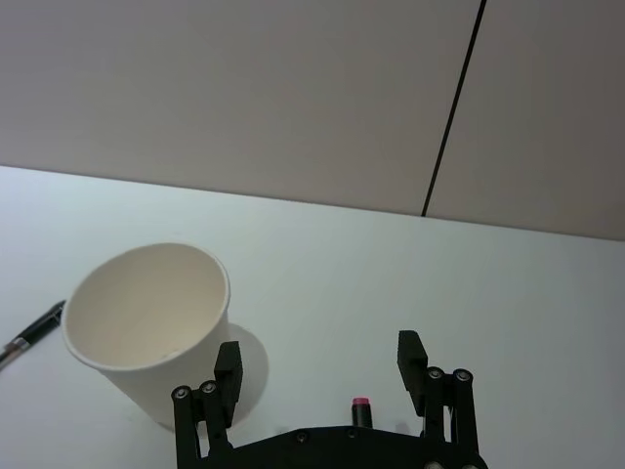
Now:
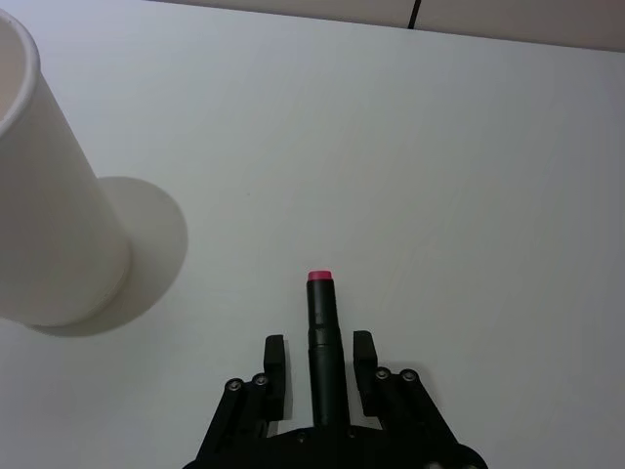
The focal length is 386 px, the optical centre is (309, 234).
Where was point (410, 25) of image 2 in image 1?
[423, 214]
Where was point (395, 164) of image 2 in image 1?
[414, 318]
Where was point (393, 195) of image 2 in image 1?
hidden
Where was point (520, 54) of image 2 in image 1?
[504, 235]
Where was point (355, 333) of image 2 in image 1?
hidden
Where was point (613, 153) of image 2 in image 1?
[580, 313]
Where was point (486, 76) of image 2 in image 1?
[479, 252]
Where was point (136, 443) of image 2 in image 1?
out of view
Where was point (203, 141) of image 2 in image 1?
[278, 297]
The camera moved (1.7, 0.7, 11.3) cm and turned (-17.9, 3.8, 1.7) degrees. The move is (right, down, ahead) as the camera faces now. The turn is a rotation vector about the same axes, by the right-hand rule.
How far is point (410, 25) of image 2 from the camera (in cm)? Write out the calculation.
Match in image 1: (423, 214)
Lens distortion: small
Without the rotation = (423, 214) rotated by (17.9, -3.8, -1.7) degrees = (400, 85)
Disparity in y = 85 - 25 = 60 px
Pixels from centre = 85 - 234 = -149 px
Depth = (focal length * move down - pixels from centre * move ahead) / disparity = (386 * 0.7 - (-149) * 11.3) / 60 = (270.2 - (-1683.7)) / 60 = 1953.9 / 60 = 32.6 cm
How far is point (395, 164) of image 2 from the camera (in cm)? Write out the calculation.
Match in image 1: (414, 318)
Lens distortion: small
Without the rotation = (414, 318) rotated by (17.9, -3.8, -1.7) degrees = (386, 193)
Disparity in y = 193 - 164 = 29 px
Pixels from centre = 193 - 234 = -41 px
Depth = (focal length * move down - pixels from centre * move ahead) / disparity = (386 * 0.7 - (-41) * 11.3) / 29 = (270.2 - (-463.3)) / 29 = 733.5 / 29 = 25.3 cm
